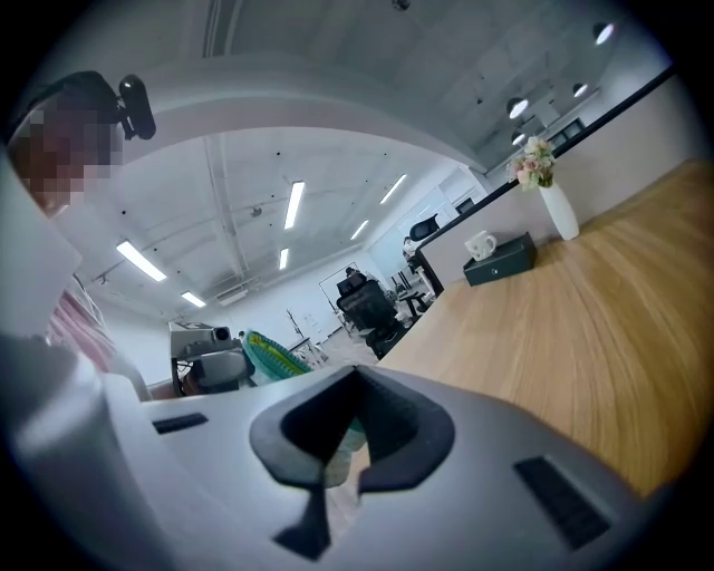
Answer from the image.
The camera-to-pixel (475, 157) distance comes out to 10.9 ft.
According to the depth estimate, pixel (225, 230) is 9.7 ft from the camera.
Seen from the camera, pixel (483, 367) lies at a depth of 0.7 ft.
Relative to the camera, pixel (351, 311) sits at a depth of 5.4 ft.
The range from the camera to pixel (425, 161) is 13.9 ft.
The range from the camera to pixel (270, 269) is 17.5 ft.
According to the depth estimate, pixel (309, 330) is 16.8 ft from the camera.
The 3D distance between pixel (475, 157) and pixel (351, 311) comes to 17.0 ft.
